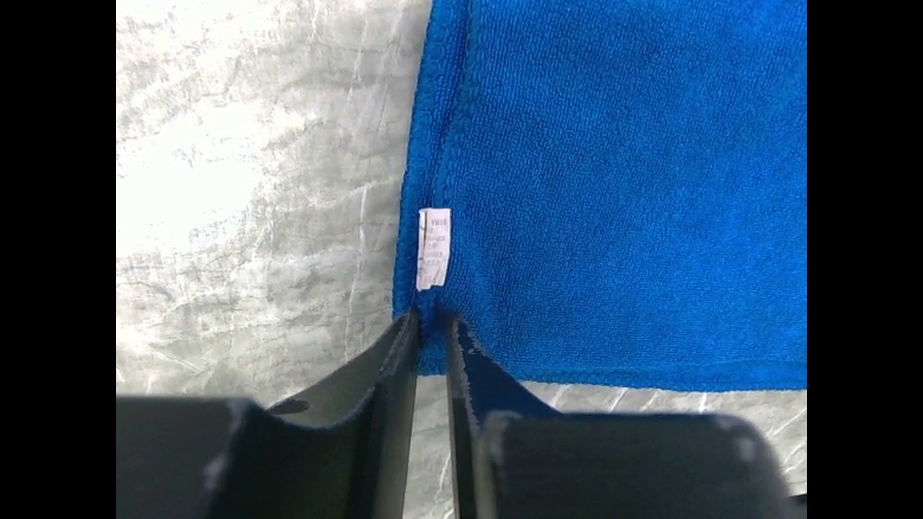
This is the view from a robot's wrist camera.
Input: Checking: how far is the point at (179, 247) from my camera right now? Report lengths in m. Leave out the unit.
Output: 0.127
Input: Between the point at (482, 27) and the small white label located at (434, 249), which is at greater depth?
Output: small white label located at (434, 249)
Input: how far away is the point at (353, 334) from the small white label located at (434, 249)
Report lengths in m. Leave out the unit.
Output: 0.041
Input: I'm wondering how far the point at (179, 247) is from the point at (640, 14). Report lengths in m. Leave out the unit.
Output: 0.144
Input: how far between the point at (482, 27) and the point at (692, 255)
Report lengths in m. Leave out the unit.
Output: 0.109
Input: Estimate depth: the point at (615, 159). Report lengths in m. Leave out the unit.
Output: 0.146
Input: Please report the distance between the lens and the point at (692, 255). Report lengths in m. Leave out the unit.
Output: 0.169
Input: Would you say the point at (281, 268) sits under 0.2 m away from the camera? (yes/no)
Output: yes
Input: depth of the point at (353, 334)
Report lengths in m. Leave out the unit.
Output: 0.153
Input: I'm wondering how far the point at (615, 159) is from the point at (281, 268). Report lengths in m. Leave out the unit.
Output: 0.108
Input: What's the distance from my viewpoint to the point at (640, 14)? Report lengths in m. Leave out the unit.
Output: 0.129
